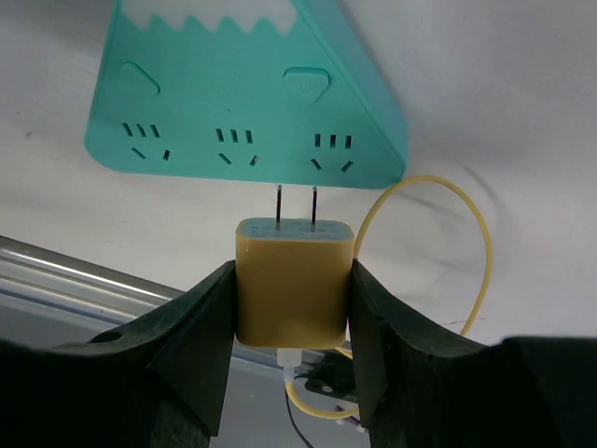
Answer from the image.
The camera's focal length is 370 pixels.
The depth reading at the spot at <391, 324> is 82 mm.
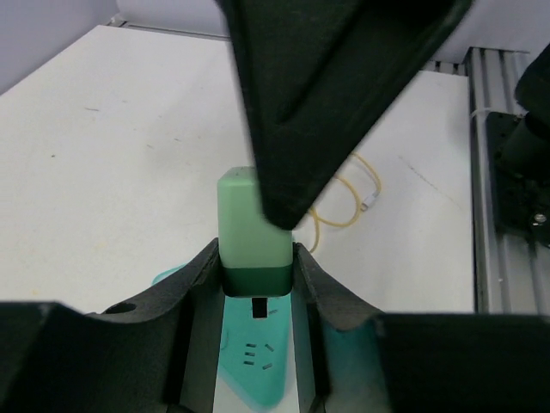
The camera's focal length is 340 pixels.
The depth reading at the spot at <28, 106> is 509 mm.
